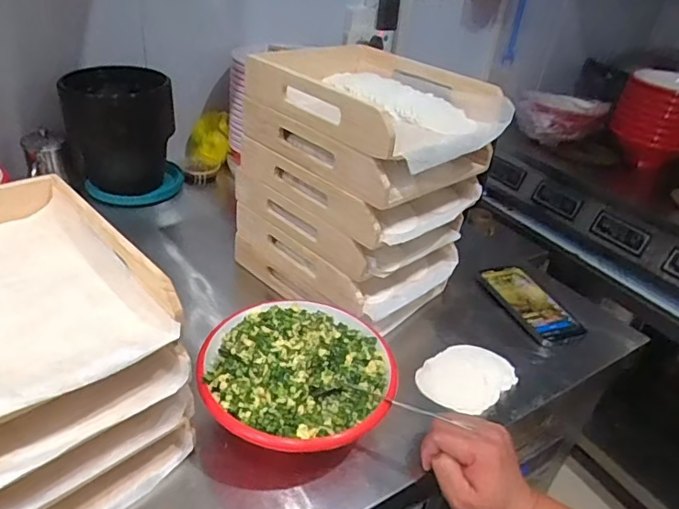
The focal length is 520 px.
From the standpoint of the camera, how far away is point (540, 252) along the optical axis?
4.277 ft

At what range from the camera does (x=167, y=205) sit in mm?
885

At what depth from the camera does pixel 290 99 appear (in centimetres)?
59.2

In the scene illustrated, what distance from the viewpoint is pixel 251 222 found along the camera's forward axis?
0.720 meters

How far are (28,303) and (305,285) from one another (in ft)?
1.089

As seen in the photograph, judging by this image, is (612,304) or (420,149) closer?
(420,149)

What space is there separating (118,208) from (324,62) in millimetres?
412

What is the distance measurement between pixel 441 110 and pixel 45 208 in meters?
0.448

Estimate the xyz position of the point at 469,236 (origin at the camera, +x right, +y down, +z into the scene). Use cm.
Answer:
(32.1, -4.4, 129.6)

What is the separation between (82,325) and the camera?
15.94 inches

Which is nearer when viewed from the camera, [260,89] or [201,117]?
[260,89]

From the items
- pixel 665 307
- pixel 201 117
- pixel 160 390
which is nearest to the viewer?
pixel 160 390

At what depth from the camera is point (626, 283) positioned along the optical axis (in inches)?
47.48

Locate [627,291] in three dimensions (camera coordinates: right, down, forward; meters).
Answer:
(0.655, 0.085, 1.205)

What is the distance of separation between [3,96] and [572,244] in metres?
1.240

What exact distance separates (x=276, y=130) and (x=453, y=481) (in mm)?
428

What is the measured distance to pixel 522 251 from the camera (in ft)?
4.275

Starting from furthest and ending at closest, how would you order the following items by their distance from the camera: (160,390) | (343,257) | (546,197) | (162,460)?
(546,197), (343,257), (162,460), (160,390)

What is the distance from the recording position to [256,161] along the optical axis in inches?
26.44

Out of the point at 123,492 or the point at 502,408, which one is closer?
the point at 123,492

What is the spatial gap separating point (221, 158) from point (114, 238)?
613 mm

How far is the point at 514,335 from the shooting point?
70.6cm

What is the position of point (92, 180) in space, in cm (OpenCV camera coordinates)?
(-44.5, -13.3, 91.7)
